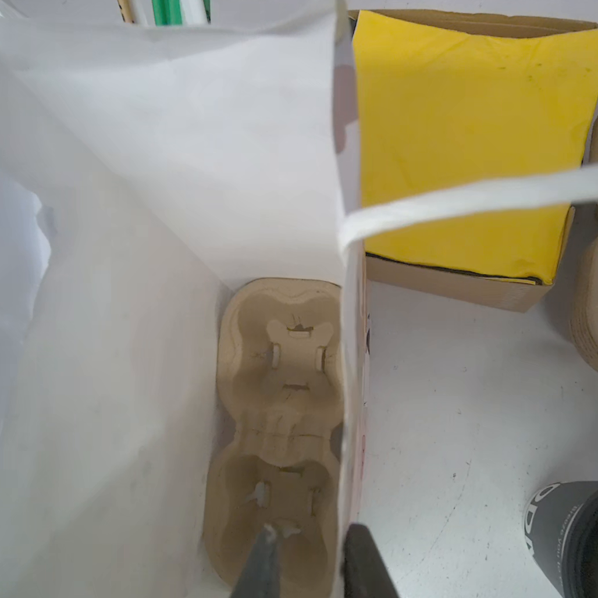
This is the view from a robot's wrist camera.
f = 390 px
A pointer held at the coffee cup near (554,534) should indicate the carrier near (276,419). Which way in the image does it aim horizontally, left or right?

Left.

Reading the scene right to left like a line of text, which comes first, the coffee cup near (554,534) or the carrier near (276,419)?

The coffee cup.

Which way does the box near (470,148) travel if it's shoved inward, toward the photo's middle, right or left?

Left.

